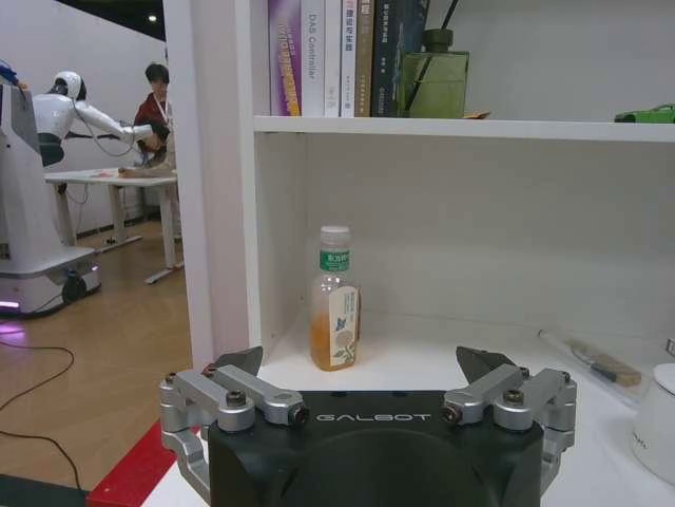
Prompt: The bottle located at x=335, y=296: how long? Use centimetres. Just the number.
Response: 20.6

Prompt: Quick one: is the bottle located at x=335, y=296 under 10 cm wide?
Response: Yep

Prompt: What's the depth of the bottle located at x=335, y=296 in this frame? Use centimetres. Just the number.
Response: 56.1

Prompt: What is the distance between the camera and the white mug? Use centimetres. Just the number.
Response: 42.4

